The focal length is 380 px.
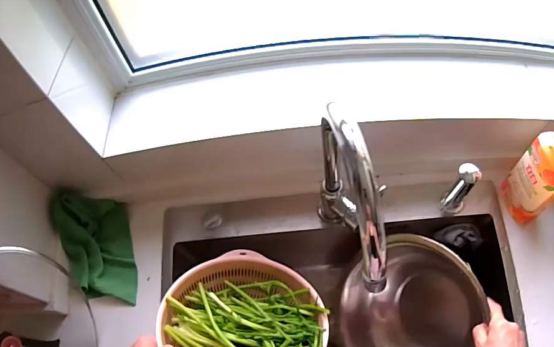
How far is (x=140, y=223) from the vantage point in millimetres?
727

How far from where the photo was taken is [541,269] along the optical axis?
572 millimetres

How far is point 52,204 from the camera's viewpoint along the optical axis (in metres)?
0.669

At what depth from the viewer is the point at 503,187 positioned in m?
0.646

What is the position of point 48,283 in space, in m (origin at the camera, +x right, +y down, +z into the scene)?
(-0.452, 0.190, 0.629)

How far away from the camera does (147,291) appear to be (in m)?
0.657

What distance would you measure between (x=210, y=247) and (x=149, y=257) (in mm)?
121

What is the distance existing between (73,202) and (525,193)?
0.850 meters

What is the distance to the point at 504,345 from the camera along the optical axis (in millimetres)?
423

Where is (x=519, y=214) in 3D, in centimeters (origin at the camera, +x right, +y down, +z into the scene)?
(44.7, 6.1, 60.5)

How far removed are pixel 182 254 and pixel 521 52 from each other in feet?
2.523

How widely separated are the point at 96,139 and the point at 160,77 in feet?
0.527

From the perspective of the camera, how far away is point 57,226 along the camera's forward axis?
68.2cm

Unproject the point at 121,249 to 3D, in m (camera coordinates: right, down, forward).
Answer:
(-0.315, 0.141, 0.714)

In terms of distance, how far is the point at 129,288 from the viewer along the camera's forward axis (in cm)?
66.6

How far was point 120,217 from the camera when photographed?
739 mm
